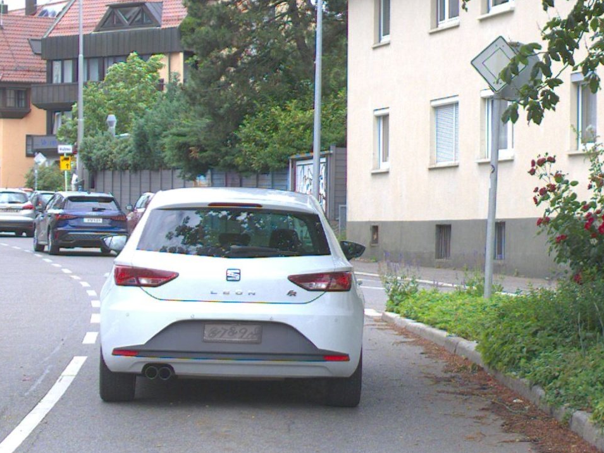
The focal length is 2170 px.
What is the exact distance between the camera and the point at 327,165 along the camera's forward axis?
55.3 m

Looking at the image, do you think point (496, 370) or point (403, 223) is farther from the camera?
point (403, 223)

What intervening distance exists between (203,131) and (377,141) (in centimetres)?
1217

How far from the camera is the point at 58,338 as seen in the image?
2026 cm

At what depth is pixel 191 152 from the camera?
201ft

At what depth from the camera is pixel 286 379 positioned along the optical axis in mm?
13342

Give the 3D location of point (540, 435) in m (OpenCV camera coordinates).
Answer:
(1.43, 1.25, 13.02)

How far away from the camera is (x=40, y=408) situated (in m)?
14.1

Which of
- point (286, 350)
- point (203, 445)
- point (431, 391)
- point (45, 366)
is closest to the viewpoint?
point (203, 445)

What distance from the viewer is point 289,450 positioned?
1188cm

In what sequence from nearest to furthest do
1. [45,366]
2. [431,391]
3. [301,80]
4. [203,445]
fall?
1. [203,445]
2. [431,391]
3. [45,366]
4. [301,80]

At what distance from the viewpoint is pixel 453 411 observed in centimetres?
1424

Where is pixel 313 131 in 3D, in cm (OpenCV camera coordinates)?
(31, -247, 5660)

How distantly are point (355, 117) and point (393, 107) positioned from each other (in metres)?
7.61

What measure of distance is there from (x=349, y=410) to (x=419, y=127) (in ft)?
110

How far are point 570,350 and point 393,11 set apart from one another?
34084mm

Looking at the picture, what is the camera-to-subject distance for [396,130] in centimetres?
4942

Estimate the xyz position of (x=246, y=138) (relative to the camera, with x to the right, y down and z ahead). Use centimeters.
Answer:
(-154, -241, 5987)

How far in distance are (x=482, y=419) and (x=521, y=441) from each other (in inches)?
45.3

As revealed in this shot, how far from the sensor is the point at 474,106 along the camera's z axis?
1754 inches

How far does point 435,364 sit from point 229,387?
4.75 m

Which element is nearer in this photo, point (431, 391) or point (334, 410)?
point (334, 410)

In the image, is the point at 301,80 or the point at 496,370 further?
the point at 301,80
